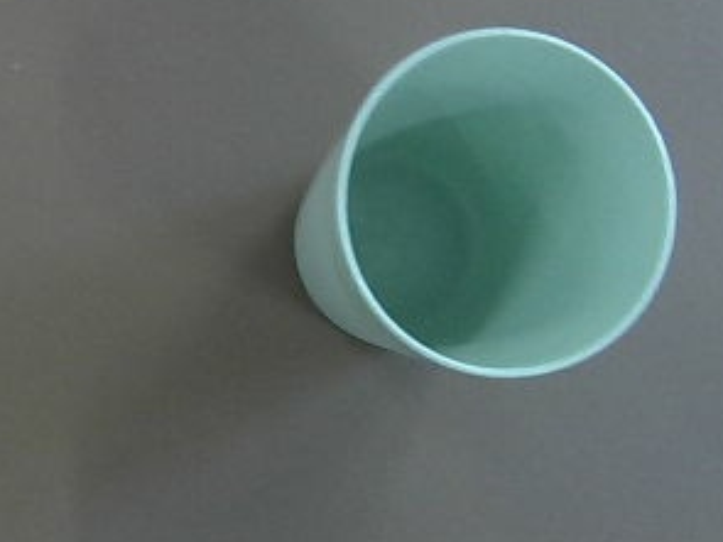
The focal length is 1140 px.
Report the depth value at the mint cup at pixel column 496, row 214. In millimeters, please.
roughly 317 mm
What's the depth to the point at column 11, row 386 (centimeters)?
roughly 28.9 cm
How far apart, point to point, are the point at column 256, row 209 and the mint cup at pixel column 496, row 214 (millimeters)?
roughly 66 mm
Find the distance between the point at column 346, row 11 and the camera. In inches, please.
roughly 12.9 in
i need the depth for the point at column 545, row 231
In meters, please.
roughly 0.297 m
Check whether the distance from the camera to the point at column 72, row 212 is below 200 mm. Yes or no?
no
